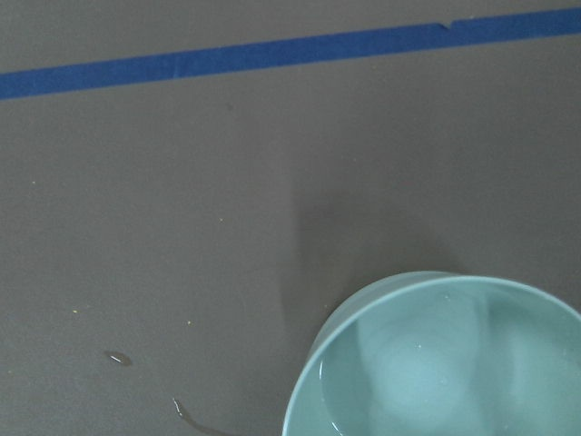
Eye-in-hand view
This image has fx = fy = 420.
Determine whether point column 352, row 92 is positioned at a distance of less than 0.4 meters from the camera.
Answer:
yep
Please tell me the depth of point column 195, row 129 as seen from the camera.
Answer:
0.173 meters
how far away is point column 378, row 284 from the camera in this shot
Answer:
0.183 meters
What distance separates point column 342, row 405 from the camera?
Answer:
0.190 meters
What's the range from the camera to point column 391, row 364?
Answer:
0.188 meters
